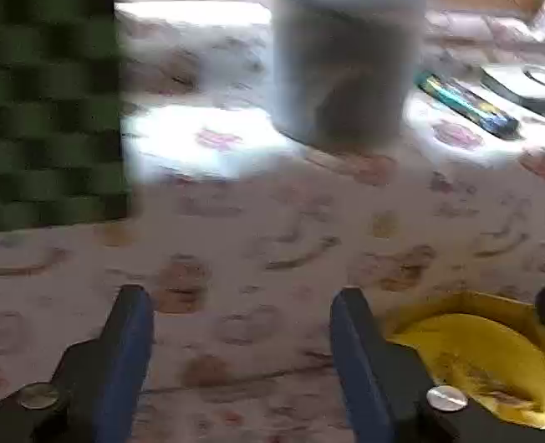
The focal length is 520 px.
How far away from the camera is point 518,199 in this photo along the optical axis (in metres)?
0.271

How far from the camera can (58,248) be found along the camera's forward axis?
0.209 m

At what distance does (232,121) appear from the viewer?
25.6 cm

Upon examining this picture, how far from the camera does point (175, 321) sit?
0.831 ft

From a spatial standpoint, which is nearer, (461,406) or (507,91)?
(461,406)

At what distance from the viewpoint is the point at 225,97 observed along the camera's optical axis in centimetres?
28.1

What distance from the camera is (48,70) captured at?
14.4 centimetres

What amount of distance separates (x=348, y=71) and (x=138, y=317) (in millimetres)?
162

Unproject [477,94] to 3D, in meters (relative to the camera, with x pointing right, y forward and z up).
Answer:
(0.136, 0.312, 0.080)

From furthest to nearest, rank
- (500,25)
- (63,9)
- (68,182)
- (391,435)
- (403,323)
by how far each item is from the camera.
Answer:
(500,25) → (403,323) → (68,182) → (63,9) → (391,435)

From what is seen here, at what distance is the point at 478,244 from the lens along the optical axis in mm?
283

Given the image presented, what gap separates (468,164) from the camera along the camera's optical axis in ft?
0.824

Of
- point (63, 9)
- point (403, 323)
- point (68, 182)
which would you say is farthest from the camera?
point (403, 323)

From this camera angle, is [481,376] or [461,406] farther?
[481,376]

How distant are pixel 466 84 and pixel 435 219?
124 millimetres

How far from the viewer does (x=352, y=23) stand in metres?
0.210

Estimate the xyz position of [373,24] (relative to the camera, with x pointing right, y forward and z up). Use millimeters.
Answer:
(46, 212, 86)

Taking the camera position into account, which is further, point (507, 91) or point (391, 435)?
point (507, 91)

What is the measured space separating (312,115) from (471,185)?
0.302ft

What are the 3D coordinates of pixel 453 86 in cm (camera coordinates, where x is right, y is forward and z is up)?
(11.8, 30.9, 8.4)

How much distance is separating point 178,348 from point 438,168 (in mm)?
163

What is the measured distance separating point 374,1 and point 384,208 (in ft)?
0.321

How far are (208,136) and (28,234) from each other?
0.314ft
